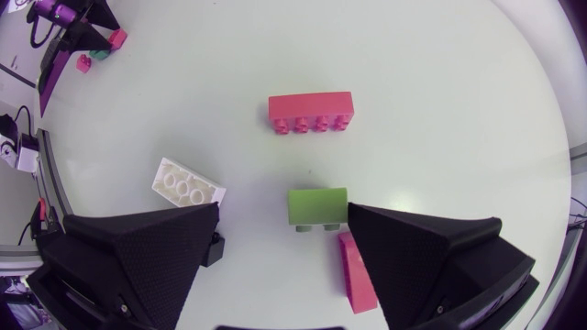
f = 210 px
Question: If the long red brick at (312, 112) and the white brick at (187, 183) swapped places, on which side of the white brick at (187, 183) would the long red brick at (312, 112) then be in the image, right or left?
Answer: Left.

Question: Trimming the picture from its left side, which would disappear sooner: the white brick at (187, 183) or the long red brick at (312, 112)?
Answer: The white brick.

